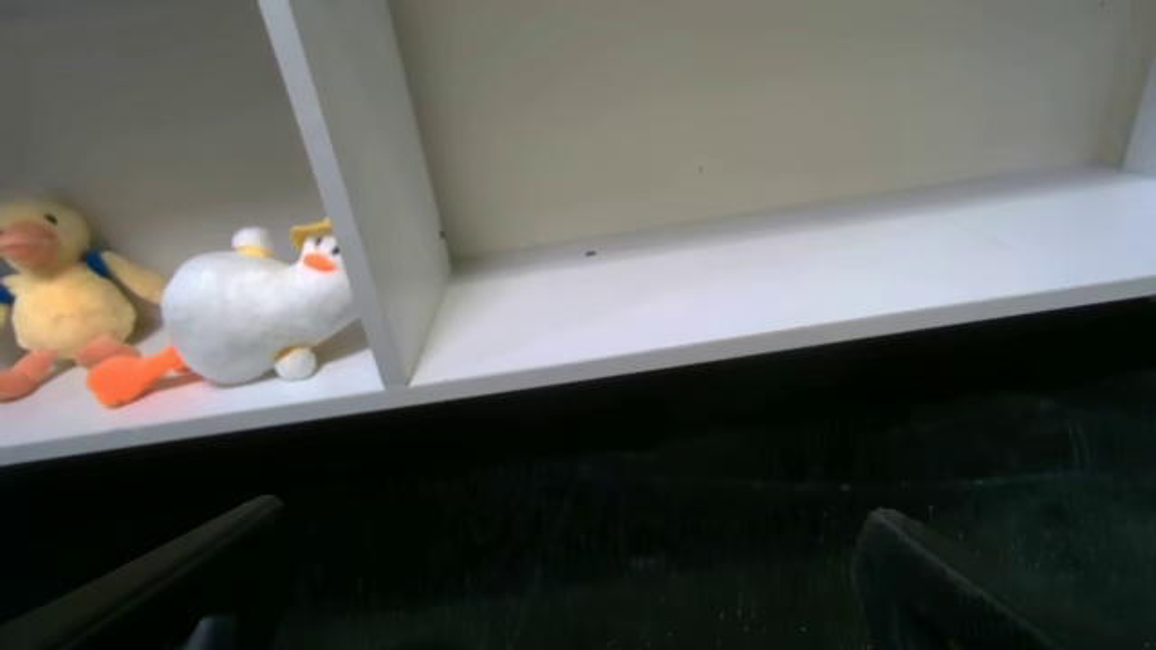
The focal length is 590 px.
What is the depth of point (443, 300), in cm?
41.7
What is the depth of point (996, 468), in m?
0.316
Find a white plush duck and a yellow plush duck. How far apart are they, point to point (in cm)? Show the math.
White plush duck: at (255, 307), depth ≈ 33.5 cm
Yellow plush duck: at (74, 315), depth ≈ 39.3 cm
Difference in the image plane ≈ 15.4 cm
Depth difference = 39.3 - 33.5 = 5.8 cm
Distance = sqrt(difference in the image plane^2 + depth difference^2) = sqrt(15.4^2 + 5.8^2) = 16.5 cm
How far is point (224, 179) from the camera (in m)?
0.434
